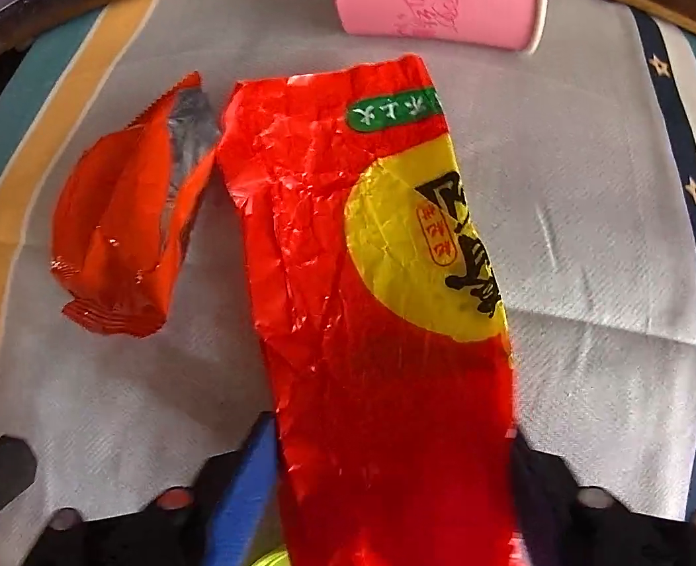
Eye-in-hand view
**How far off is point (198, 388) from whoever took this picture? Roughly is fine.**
It's 13 centimetres away.

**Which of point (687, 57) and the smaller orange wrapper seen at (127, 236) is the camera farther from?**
Point (687, 57) is the farther one.

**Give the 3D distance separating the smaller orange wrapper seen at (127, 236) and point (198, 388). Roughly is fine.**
~6 centimetres

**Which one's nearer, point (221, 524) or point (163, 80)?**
Closer: point (221, 524)

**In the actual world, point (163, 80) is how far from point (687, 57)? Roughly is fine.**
Straight line: 31 centimetres.

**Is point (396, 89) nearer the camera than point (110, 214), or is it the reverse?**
I'd say point (110, 214).

